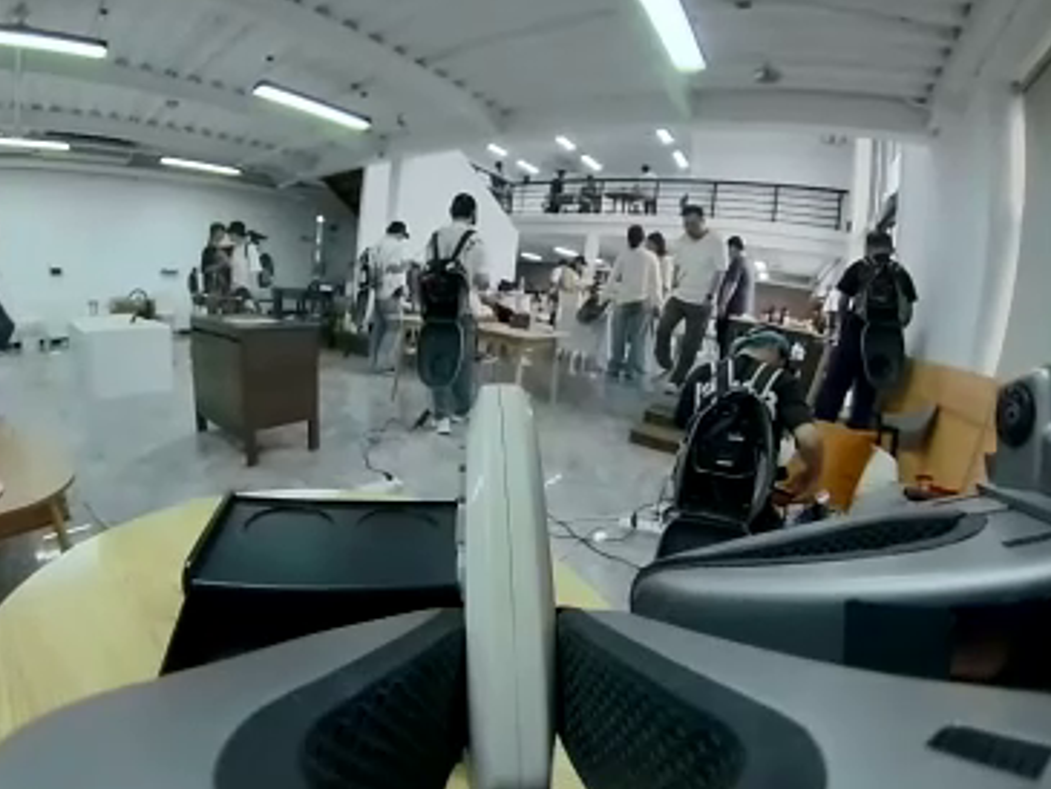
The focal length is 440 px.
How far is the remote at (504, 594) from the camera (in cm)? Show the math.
Actual size ≈ 2.3 cm
Endpoints: (463, 596), (555, 592)
Size in the image = √((555 − 463)² + (596 − 592)²) = 92 px
Depth = focal length × actual size / size in the image = 440 × 2.3 / 92 = 11.0 cm
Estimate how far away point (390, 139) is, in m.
4.466
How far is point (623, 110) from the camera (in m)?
3.468
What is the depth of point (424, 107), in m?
3.800
